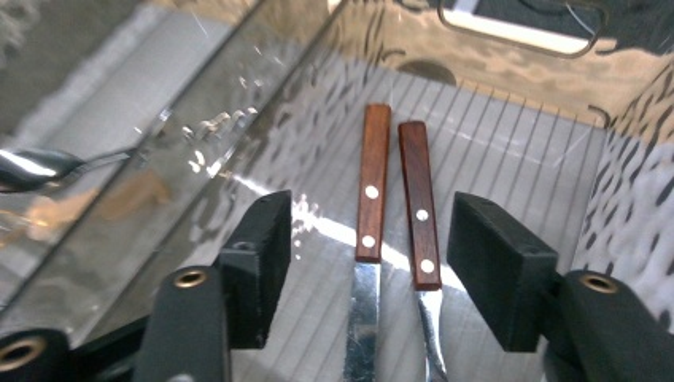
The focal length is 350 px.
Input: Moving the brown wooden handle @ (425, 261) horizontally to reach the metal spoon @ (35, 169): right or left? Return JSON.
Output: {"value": "left"}
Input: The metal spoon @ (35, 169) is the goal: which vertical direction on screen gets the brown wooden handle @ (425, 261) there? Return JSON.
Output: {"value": "up"}
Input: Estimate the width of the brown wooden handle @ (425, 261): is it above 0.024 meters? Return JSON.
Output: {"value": false}
